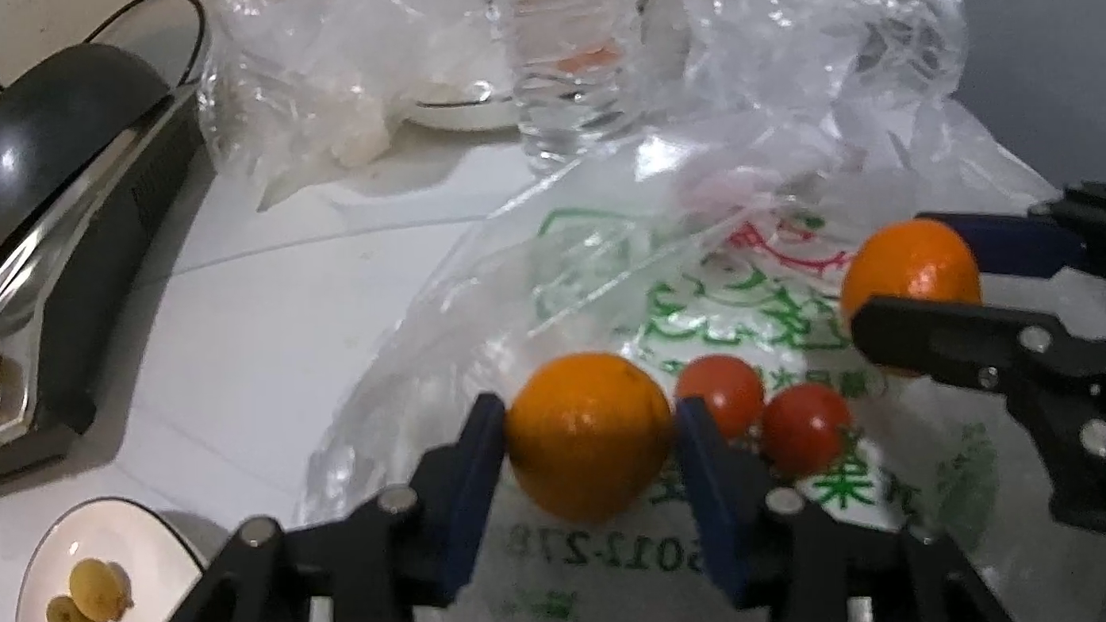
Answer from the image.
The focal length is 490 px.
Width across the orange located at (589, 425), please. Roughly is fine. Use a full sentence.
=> Side to side, the width of the orange located at (589, 425) is about 4 centimetres.
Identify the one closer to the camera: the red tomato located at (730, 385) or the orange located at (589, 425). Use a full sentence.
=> In this photo, of the red tomato located at (730, 385) and the orange located at (589, 425), the one closer to the camera is the orange.
